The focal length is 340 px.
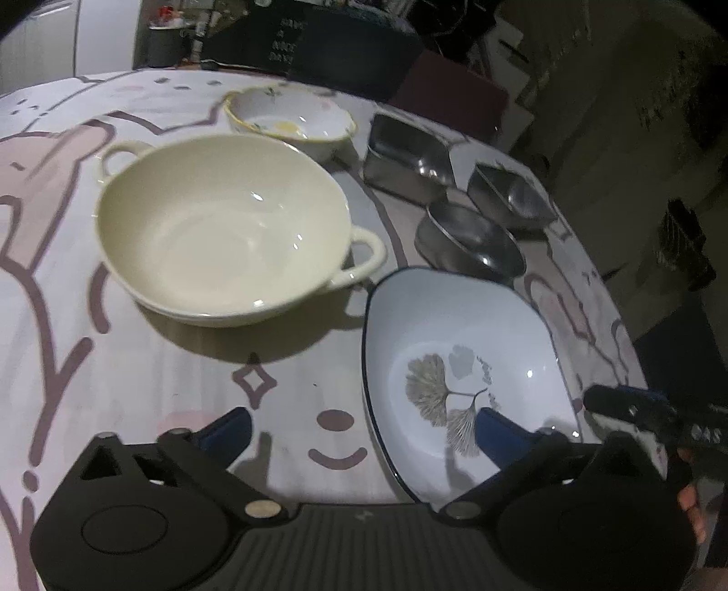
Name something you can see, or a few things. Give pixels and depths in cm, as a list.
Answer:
- yellow-rimmed floral bowl (291,121): 36.3 cm
- cream two-handled bowl (223,227): 25.3 cm

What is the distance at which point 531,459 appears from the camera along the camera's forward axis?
0.250ft

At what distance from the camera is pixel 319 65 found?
0.865 meters

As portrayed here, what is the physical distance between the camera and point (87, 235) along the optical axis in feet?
0.648

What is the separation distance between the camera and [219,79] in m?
0.386

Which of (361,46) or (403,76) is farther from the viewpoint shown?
(403,76)

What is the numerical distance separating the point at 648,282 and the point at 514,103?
1.547 metres

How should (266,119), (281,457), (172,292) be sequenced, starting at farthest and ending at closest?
(266,119)
(172,292)
(281,457)

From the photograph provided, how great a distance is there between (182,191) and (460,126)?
2.084m

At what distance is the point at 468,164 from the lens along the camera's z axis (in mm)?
505

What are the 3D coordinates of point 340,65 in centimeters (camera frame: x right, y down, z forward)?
(-7.7, -88.7, 87.2)

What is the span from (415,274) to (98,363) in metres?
0.225

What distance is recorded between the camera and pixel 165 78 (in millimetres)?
347

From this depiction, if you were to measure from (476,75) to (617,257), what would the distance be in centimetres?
163.2

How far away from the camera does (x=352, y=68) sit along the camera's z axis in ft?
2.913

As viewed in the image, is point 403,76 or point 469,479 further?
point 403,76

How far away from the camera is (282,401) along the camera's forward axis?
0.671 ft

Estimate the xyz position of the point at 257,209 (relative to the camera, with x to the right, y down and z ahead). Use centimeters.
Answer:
(-9.0, -10.6, 26.9)
